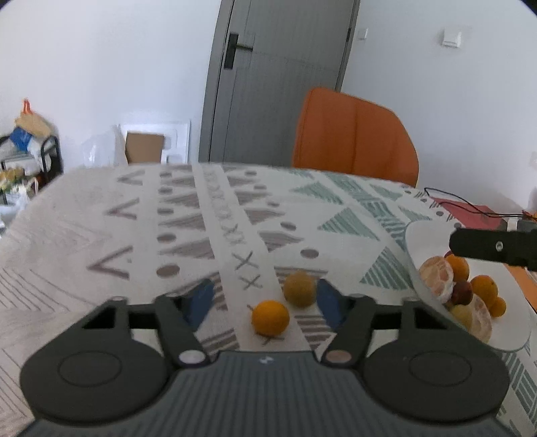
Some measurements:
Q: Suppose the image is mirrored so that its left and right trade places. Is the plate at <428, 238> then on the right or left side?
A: left
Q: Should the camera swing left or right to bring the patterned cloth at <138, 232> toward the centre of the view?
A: left
